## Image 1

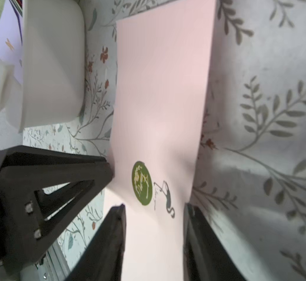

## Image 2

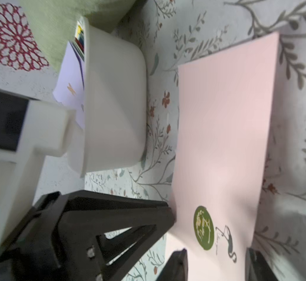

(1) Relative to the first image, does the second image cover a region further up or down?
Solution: up
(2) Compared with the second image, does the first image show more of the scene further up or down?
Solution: down
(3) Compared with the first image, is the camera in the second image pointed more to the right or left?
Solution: left
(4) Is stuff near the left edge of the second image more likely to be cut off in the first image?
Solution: yes
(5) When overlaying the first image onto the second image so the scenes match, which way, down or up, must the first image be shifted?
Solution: down
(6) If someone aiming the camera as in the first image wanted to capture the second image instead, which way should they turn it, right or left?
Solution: left
